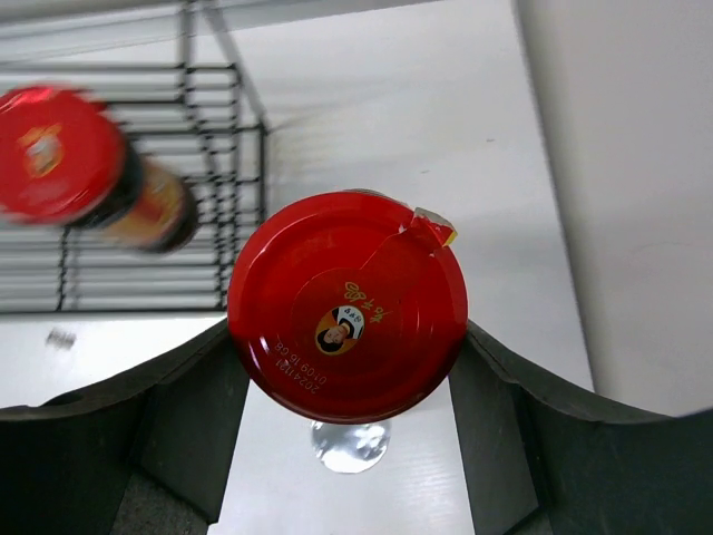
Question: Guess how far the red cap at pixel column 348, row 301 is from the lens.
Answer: 11.7 cm.

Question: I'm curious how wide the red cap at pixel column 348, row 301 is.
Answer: 6.5 cm.

